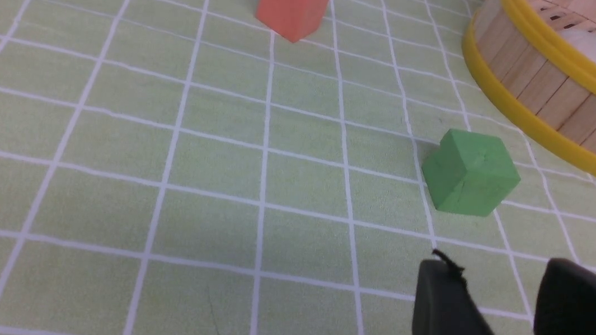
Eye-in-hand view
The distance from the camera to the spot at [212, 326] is 20.4 centimeters.
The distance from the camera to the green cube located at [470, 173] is 27.3 centimeters.
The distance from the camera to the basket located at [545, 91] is 35.8 centimeters.
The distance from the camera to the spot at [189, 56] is 31.5 centimeters.
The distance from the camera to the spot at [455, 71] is 41.1 centimeters.
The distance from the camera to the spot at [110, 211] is 22.5 centimeters.
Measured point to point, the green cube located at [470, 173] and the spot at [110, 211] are 18.3 centimeters apart.
